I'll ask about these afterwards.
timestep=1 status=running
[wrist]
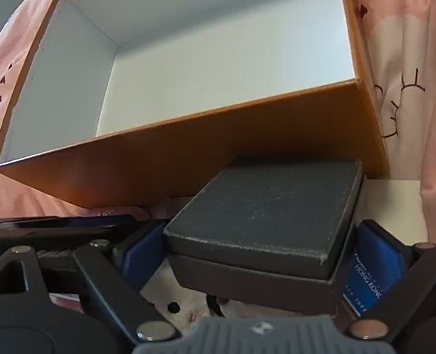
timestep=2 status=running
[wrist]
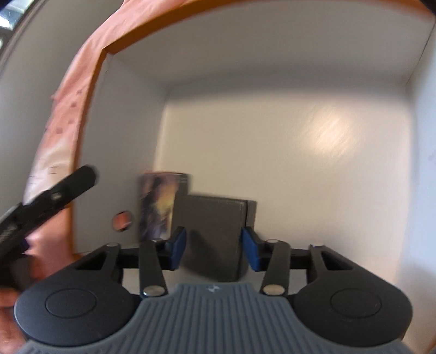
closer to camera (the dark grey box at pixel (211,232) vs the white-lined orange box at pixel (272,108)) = The dark grey box.
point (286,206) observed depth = 17.3 cm.
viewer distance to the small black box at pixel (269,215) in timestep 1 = 12.5 cm.
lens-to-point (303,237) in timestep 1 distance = 11.1 cm.
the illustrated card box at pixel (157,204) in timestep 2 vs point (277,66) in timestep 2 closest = Point (277,66) in timestep 2.
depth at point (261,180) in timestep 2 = 18.6 cm.
